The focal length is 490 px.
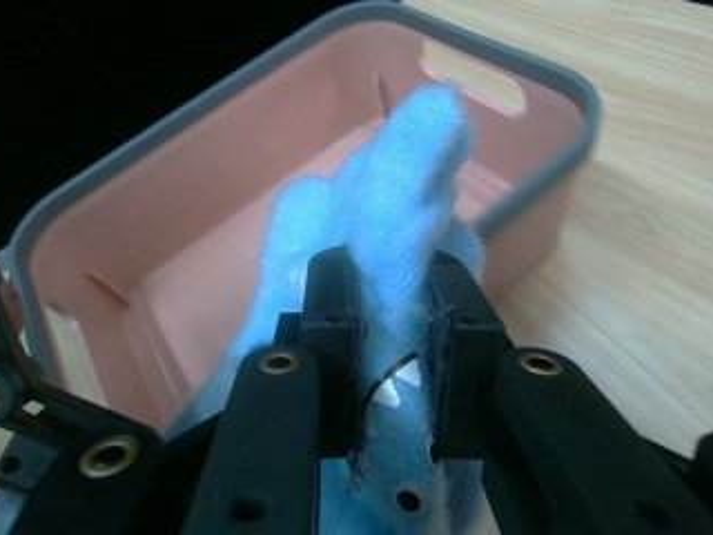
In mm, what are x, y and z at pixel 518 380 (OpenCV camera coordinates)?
(22, 15, 67)

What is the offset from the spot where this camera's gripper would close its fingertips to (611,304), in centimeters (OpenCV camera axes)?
(12.5, 1.2, 13.8)

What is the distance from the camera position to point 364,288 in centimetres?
8.6

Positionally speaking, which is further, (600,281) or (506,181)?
(506,181)

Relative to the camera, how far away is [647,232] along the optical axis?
26.9 cm

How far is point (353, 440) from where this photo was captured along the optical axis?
0.080 meters

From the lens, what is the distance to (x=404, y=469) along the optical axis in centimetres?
7.9

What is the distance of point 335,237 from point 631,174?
26.1 cm

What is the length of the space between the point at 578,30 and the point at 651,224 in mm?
192

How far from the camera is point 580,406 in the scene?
0.062m

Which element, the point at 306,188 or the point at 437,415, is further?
the point at 306,188

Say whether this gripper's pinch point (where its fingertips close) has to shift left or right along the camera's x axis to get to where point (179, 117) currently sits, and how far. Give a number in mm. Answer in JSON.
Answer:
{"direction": "left", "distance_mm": 112}

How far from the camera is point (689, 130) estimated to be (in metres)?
0.301

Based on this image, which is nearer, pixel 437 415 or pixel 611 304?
pixel 437 415

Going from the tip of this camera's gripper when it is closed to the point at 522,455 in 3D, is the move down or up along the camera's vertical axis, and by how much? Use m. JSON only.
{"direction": "down", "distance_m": 0.018}

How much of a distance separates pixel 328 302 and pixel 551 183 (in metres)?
0.154

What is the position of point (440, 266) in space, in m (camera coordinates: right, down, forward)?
(0.016, 0.000, 0.092)

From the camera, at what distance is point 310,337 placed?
73 mm

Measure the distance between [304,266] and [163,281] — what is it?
0.850 feet

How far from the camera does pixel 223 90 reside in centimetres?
29.6

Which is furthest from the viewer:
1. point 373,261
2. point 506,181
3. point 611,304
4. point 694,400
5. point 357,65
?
point 357,65

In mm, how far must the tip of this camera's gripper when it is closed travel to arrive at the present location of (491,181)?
221

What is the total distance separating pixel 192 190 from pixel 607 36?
0.322m

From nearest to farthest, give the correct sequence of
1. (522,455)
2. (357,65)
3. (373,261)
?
(522,455) < (373,261) < (357,65)

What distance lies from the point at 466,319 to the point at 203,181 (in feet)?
0.909

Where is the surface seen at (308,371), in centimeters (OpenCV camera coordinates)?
(-0.7, 1.4, 6.7)

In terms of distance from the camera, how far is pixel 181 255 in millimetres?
336
